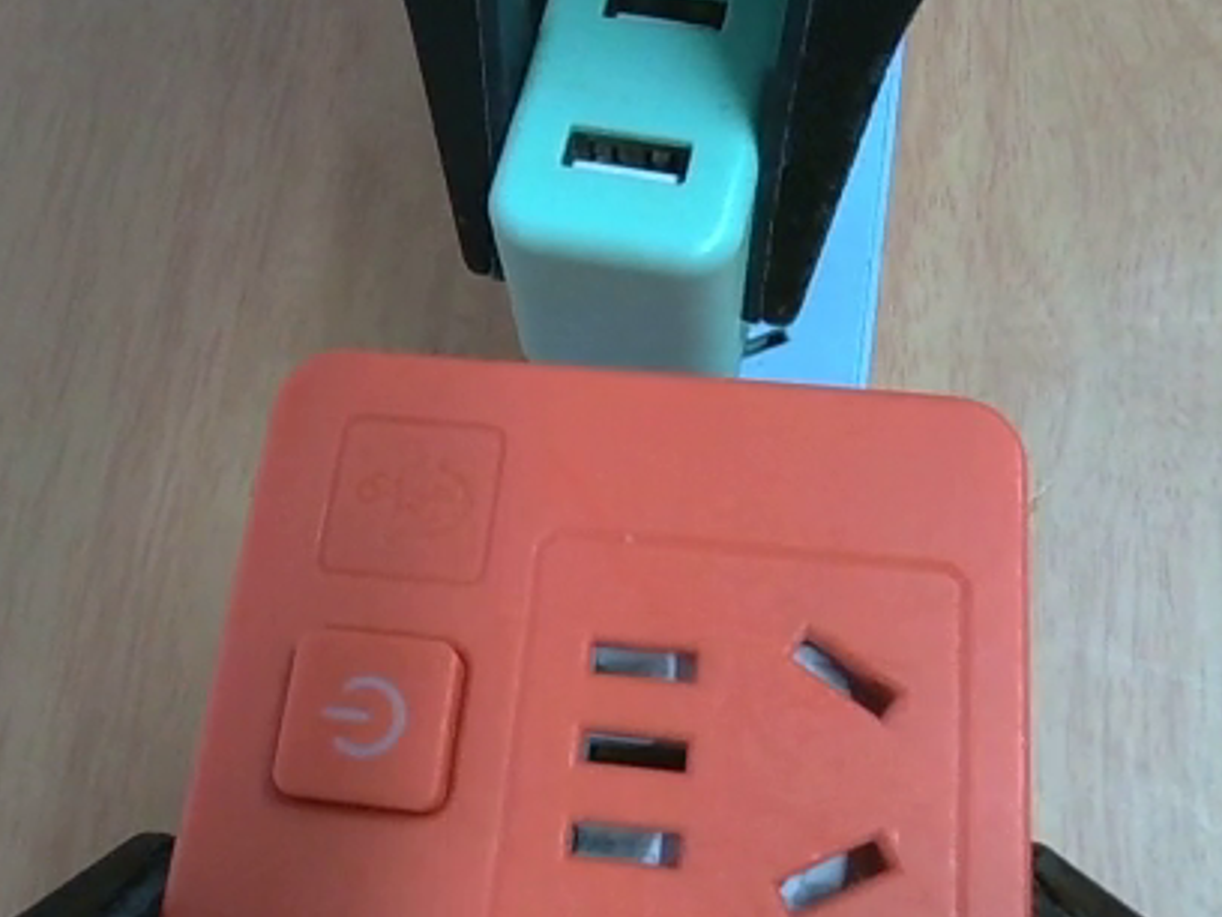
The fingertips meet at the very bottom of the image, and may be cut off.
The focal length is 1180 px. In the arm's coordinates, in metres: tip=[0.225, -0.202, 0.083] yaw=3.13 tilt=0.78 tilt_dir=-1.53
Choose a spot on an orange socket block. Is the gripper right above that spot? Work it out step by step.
Orange socket block: pixel (600, 873)
Where the gripper would land: (588, 904)
Gap right in the picture ≈ 0.001 m
Gap up in the picture ≈ 0.002 m
Picture right, in the arm's axes = (cos(yaw), sin(yaw)) = (cos(3.13), sin(3.13)) = (-1.000, 0.012)
Picture up, in the arm's axes = (-sin(yaw), cos(yaw)) = (-0.012, -1.000)
Move = gap right × picture right + gap up × picture up = 0.001 × (-1.000, 0.012) + 0.002 × (-0.012, -1.000) = (-0.001, -0.002) m
New position = tip + move = (0.225, -0.202) + (-0.001, -0.002) = (0.224, -0.204) m
Length of the move = √((-0.001)² + (-0.002)²) = 0.002 m
Lined up (within 0.02 m)? 0.002 < 0.02, so yes
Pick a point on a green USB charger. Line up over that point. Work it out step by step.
Green USB charger: pixel (627, 169)
Where the gripper would land: (588, 904)
Gap right in the picture ≈ 0.002 m
Gap up in the picture ≈ 0.068 m
Picture right, in the arm's axes = (cos(yaw), sin(yaw)) = (cos(3.13), sin(3.13)) = (-1.000, 0.012)
Picture up, in the arm's axes = (-sin(yaw), cos(yaw)) = (-0.012, -1.000)
Move = gap right × picture right + gap up × picture up = 0.002 × (-1.000, 0.012) + 0.068 × (-0.012, -1.000) = (-0.003, -0.068) m
New position = tip + move = (0.225, -0.202) + (-0.003, -0.068) = (0.222, -0.270) m
Length of the move = √((-0.003)² + (-0.068)²) = 0.068 m
Lined up before moving (within 0.02 m)? 0.068 ≥ 0.02, so no
